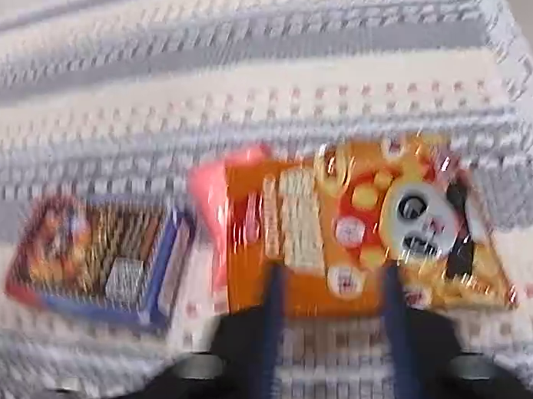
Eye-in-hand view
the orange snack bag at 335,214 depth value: 183mm
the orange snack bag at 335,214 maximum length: 98mm
